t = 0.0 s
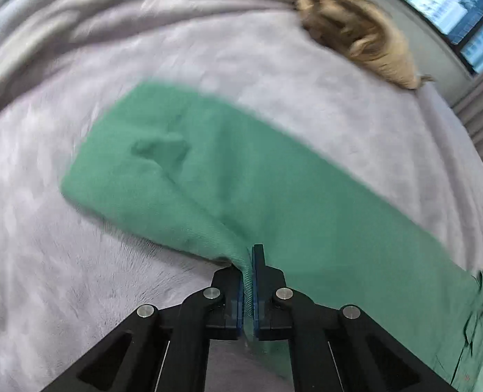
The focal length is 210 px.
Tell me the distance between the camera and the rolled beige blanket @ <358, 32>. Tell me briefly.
Maybe 27.8 cm.
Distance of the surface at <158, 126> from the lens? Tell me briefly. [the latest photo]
I'd say 13.8 cm.
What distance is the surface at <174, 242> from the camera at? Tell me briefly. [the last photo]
The surface at <174, 242> sits about 11.1 cm away.
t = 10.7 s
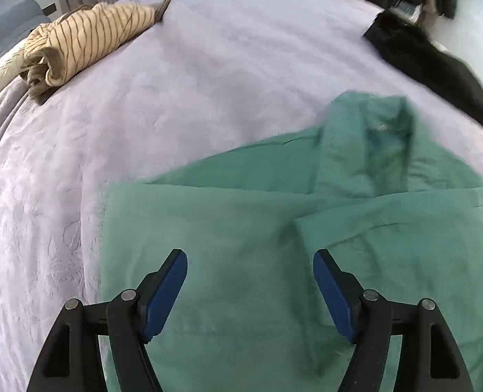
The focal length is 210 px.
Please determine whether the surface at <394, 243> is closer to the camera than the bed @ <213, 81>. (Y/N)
Y.
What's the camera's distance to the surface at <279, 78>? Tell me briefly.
Maybe 21.8 cm.
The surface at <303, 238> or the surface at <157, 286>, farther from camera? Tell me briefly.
The surface at <303, 238> is further.
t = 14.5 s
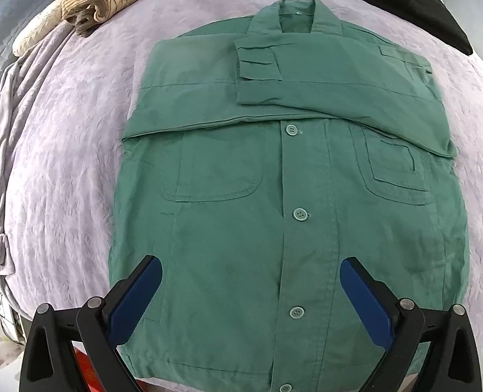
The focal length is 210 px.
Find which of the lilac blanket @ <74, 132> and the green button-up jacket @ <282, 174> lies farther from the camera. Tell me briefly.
That's the lilac blanket.
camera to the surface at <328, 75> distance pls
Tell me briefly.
The depth is 26.1 cm.
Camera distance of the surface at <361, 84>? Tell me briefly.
About 25.0 cm.
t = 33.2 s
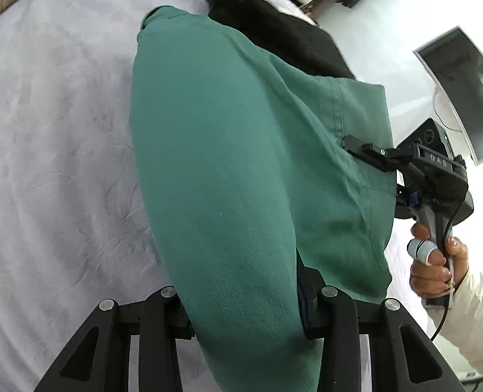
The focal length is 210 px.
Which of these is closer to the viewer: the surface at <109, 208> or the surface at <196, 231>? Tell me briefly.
the surface at <196, 231>
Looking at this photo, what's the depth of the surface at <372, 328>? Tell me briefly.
Estimated at 5.9 cm.
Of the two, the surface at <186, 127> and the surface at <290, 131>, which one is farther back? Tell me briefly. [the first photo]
Looks like the surface at <290, 131>.
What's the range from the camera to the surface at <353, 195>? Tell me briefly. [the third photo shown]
I'd estimate 21.9 cm.
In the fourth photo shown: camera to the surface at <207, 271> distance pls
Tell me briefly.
Somewhere near 7.3 cm.
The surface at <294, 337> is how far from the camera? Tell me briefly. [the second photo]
11.3 cm from the camera.
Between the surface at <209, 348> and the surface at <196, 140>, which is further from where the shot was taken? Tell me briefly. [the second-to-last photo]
The surface at <196, 140> is the farther one.
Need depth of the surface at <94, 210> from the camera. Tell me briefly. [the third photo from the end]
About 15.4 cm.
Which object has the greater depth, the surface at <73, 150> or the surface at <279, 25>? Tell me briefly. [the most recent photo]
That would be the surface at <279, 25>.
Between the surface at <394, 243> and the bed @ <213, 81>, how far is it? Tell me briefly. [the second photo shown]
It comes to 24.1 cm.
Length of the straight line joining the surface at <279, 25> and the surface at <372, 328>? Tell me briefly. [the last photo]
About 45.6 cm apart.
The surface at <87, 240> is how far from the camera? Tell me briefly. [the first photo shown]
Approximately 9.7 cm.
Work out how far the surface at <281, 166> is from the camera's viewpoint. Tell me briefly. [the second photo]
Maybe 15.4 cm.
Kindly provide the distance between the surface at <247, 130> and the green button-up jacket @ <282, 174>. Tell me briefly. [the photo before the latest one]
Approximately 7.3 cm.
